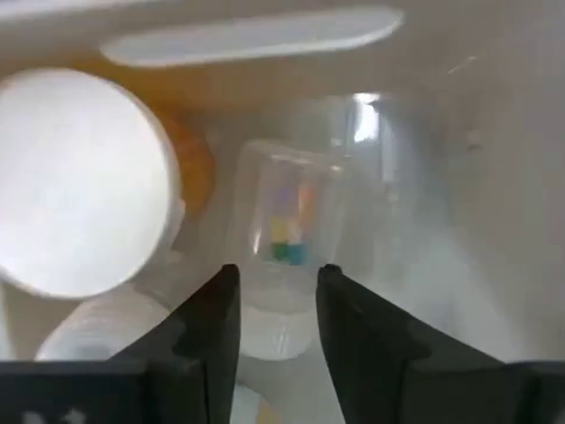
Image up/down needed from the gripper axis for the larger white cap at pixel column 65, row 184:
Up
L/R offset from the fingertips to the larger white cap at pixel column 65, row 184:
Left 0.047 m
